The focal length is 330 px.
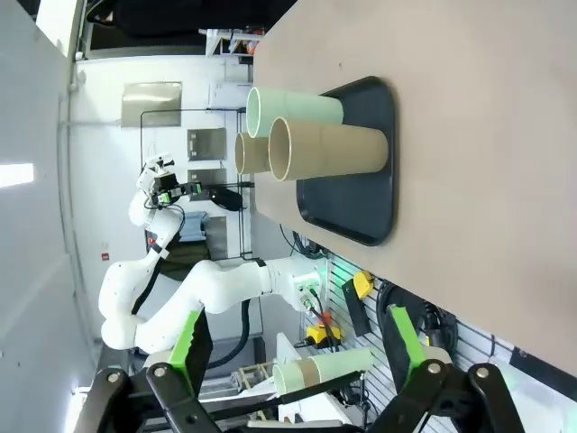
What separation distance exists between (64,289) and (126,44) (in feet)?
10.933

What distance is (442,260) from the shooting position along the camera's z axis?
0.377 m

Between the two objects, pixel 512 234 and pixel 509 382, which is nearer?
pixel 512 234

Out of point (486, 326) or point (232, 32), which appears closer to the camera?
point (486, 326)

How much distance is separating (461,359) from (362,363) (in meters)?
0.306

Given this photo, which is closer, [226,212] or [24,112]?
[24,112]

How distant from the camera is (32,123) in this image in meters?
2.492

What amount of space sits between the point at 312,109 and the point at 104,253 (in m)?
4.441

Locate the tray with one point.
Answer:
(361,203)

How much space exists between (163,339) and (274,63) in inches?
34.40

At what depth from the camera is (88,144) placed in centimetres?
364.8

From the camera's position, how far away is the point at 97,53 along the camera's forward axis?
3.381m

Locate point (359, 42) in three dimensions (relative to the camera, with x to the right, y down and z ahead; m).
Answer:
(0.116, -0.310, 0.488)

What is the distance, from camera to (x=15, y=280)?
2.188 metres

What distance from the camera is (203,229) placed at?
4.262 m

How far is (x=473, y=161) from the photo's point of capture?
1.043 feet

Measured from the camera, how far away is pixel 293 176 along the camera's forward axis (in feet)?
1.367

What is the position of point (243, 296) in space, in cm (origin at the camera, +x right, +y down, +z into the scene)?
(-14.1, 21.1, 94.9)
